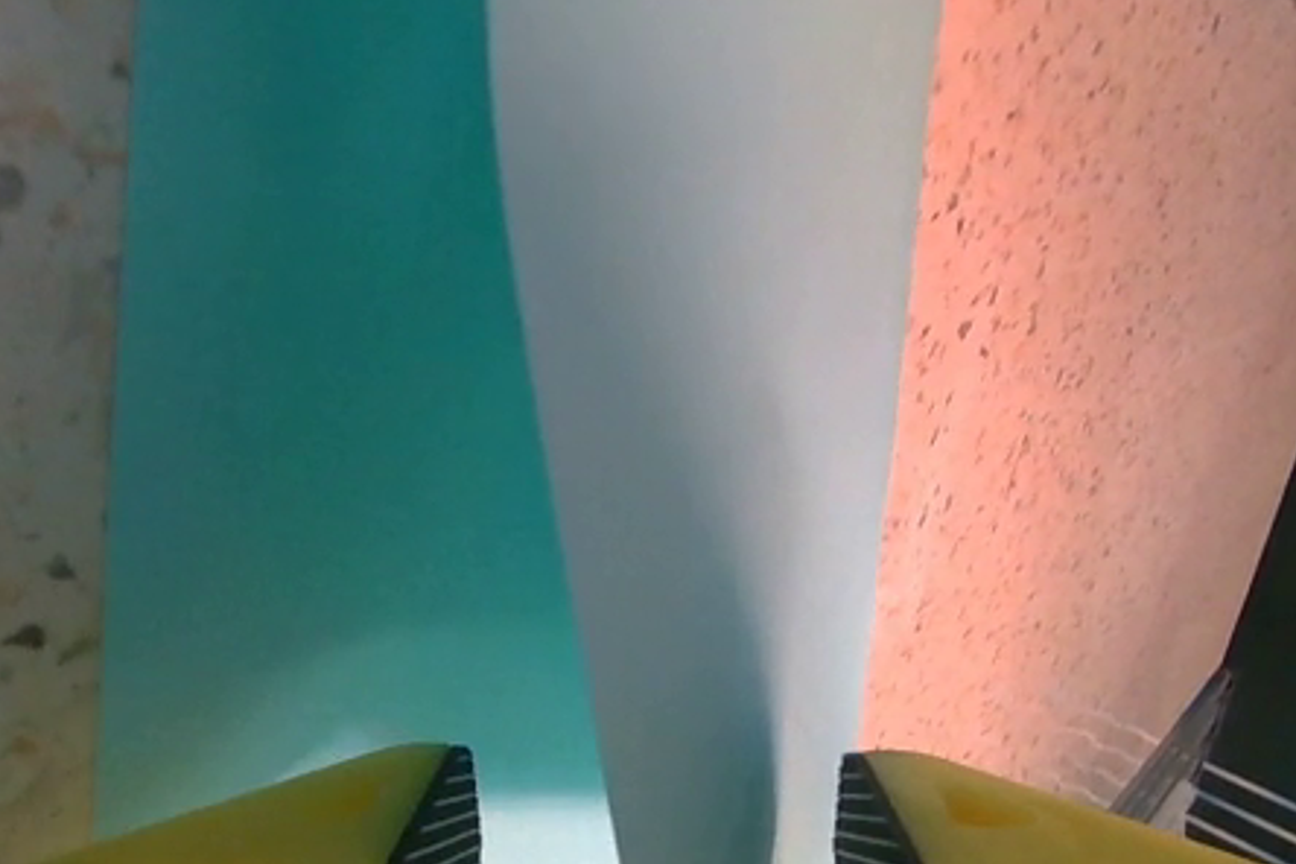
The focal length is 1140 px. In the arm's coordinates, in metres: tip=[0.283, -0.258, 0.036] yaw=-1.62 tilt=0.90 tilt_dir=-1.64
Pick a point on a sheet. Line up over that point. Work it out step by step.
Sheet: at (704, 270)
Spot straight below the gripper: (434, 659)
Offset right in the image ≈ 0.039 m
Offset up in the image ≈ 0.028 m
Image right, in the arm's axes = (cos(yaw), sin(yaw)) = (cos(-1.62), sin(-1.62)) = (-0.049, -0.999)
Image up, in the arm's axes = (-sin(yaw), cos(yaw)) = (0.999, -0.049)
Move = offset right · image right + offset up · image up = 0.039 · (-0.049, -0.999) + 0.028 · (0.999, -0.049) = (0.026, -0.040) m
Goal = tip + move = (0.283, -0.258) + (0.026, -0.040) = (0.309, -0.298) m
Length of the move = √(0.026² + (-0.040)²) = 0.048 m
Already lined up (within 0.02 m)? 0.048 ≥ 0.02, so no
